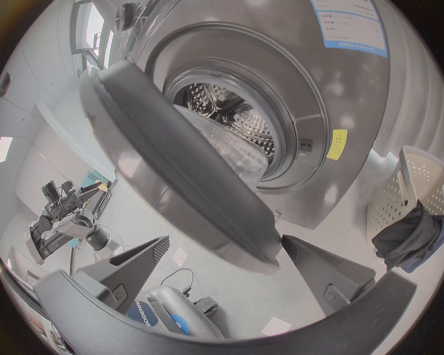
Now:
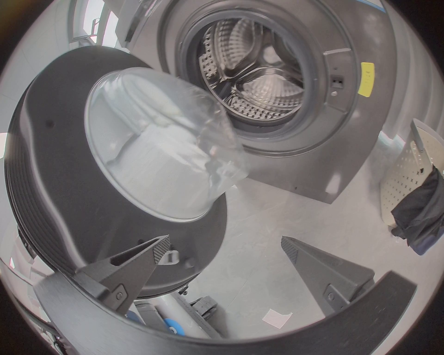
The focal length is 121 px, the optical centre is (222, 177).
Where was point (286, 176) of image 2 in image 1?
[270, 205]
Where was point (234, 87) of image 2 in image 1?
[226, 117]
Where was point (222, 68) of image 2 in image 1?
[214, 100]
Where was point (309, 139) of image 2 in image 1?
[284, 183]
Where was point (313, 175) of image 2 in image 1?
[292, 208]
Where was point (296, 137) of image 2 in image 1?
[273, 181]
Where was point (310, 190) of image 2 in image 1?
[293, 217]
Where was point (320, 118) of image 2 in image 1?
[291, 170]
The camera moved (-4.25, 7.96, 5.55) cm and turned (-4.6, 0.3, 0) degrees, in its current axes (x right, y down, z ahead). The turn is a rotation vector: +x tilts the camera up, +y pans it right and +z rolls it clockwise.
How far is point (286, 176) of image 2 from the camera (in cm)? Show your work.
Same point in image 1: (270, 205)
Lens distortion: too large to triangulate
Depth ≈ 41.2 cm
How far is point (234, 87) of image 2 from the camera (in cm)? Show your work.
Same point in image 1: (226, 117)
Lens distortion: too large to triangulate
Depth ≈ 49.0 cm
